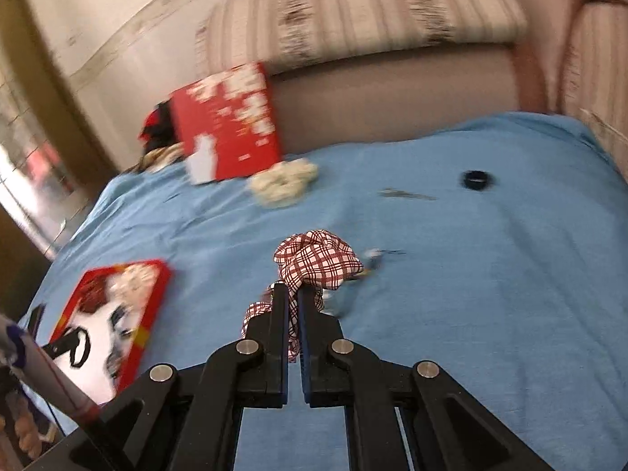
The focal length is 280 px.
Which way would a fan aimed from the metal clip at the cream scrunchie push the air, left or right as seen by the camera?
left
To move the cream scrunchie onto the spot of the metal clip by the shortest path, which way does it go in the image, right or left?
right
